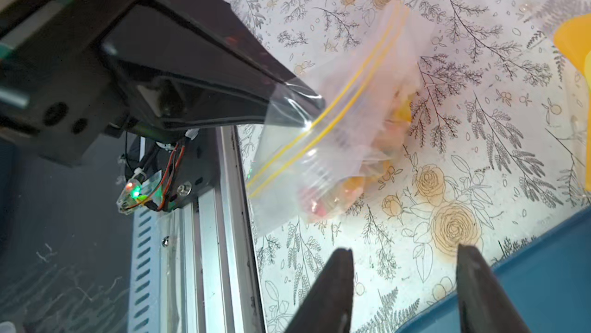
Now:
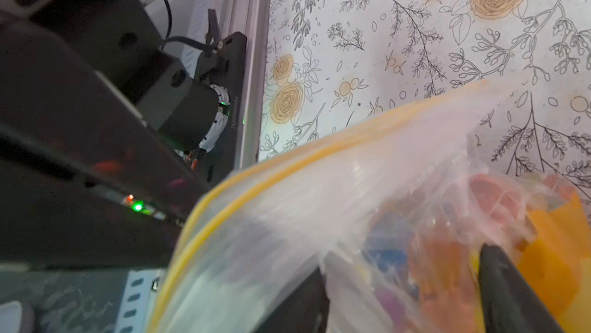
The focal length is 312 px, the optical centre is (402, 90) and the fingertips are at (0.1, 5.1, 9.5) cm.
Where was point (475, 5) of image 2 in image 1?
[375, 2]
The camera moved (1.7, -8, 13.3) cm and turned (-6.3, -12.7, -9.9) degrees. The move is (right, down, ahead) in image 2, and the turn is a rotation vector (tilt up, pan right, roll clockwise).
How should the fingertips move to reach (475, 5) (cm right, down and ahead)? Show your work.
Match in image 1: (375, 2)
Lens distortion: small, but non-square pixels can throw off triangulation
Depth: about 24.0 cm
Right of the camera: about 5.6 cm
Down from the camera: about -6.1 cm
From the fingertips = (right, down, depth) - fingertips = (5.6, -6.1, 24.0) - (0.1, 5.1, 9.5) = (5.5, -11.2, 14.5) cm
If I closed now, would that point be between the fingertips? no
